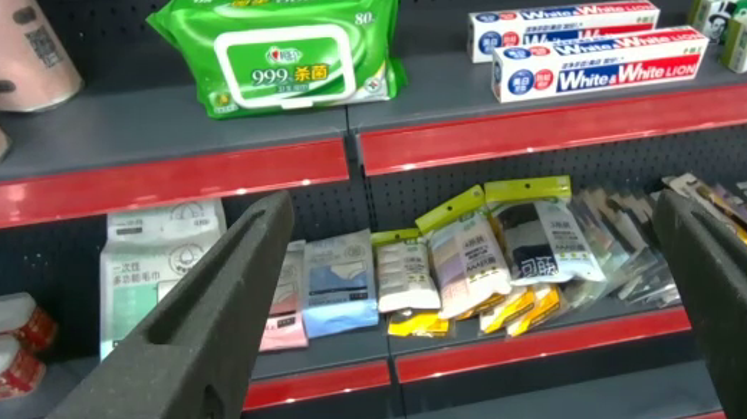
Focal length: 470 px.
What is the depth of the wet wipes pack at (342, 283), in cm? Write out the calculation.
Actual size ≈ 11.3 cm
Endpoints: (304, 288), (374, 280)
Apparent size = √((374 − 304)² + (288 − 280)²) = 70 px
Distance = focal length × actual size ÷ apparent size = 470 × 11.3 ÷ 70 = 75.9 cm
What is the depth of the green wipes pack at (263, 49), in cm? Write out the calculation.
Actual size ≈ 18.1 cm
Endpoints: (184, 56), (390, 38)
Apparent size = √((390 − 184)² + (56 − 38)²) = 207 px
Distance = focal length × actual size ÷ apparent size = 470 × 18.1 ÷ 207 = 41.1 cm
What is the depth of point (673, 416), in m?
0.97
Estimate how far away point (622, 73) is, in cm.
45.4
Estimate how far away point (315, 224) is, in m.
0.86
